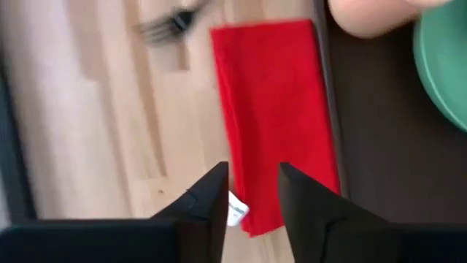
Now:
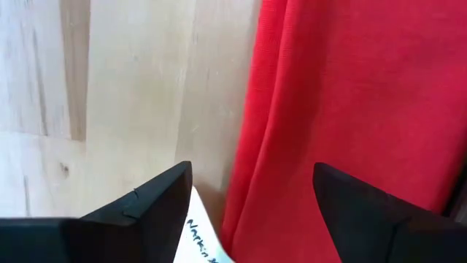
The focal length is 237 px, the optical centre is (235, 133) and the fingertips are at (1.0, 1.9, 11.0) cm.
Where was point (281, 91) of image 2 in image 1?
[239, 126]
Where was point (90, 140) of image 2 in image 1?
[169, 174]
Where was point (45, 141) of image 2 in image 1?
[150, 181]
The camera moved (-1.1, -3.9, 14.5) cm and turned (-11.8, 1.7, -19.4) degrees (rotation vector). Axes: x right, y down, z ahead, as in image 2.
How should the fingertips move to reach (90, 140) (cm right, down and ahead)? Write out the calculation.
In image 1: (169, 174)
Lens distortion: small
Corrected for the turn = (169, 174) rotated by (11.8, -1.7, 19.4) degrees = (160, 100)
Parallax in x = 160 - 90 = 70 px
Pixels from centre = 160 - 235 = -75 px
Depth = (focal length * move right - pixels from centre * move ahead) / parallax = (237 * (-1.1) - (-75) * 14.5) / 70 = (-260.7 - (-1087.5)) / 70 = 826.8 / 70 = 11.8 cm
Right of the camera = (x - centre x) * depth / focal length = (90 - 235) * 11.8 / 237 = -7.2 cm
Down from the camera = (y - centre y) * depth / focal length = (140 - 133) * 11.8 / 237 = 0.3 cm
From the fingertips = (right, down, depth) - fingertips = (-7.2, 0.3, 11.8) - (1.0, 1.9, 11.0) = (-8.2, -1.6, 0.8) cm
If I closed now, would that point be between the fingertips? no
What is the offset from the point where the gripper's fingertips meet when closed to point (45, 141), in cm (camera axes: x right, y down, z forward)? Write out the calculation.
In image 1: (150, 181)
Lens distortion: small
Corrected for the turn = (150, 181) rotated by (11.8, -1.7, 19.4) degrees = (140, 101)
Parallax in x = 140 - 45 = 95 px
Pixels from centre = 140 - 235 = -95 px
Depth = (focal length * move right - pixels from centre * move ahead) / parallax = (237 * (-1.1) - (-95) * 14.5) / 95 = (-260.7 - (-1377.5)) / 95 = 1116.8 / 95 = 11.8 cm
Right of the camera = (x - centre x) * depth / focal length = (45 - 235) * 11.8 / 237 = -9.5 cm
Down from the camera = (y - centre y) * depth / focal length = (141 - 133) * 11.8 / 237 = 0.4 cm
From the fingertips = (right, down, depth) - fingertips = (-9.5, 0.4, 11.8) - (1.0, 1.9, 11.0) = (-10.5, -1.5, 0.8) cm
If I closed now, would that point be between the fingertips? no
